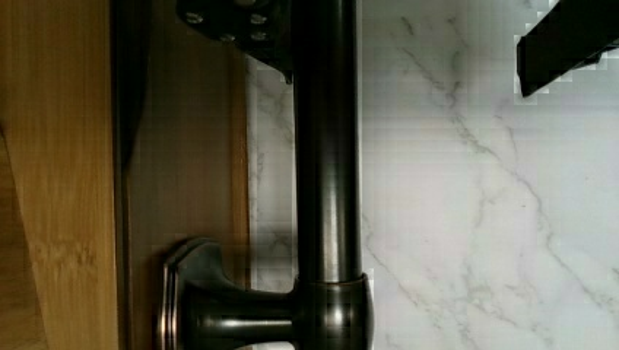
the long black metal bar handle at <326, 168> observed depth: 14.3 cm
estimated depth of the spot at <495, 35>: 21.7 cm
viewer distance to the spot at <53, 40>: 10.5 cm
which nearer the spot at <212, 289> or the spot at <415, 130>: the spot at <212, 289>
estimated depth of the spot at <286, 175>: 22.7 cm
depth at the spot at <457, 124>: 21.9 cm
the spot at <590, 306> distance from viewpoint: 21.3 cm
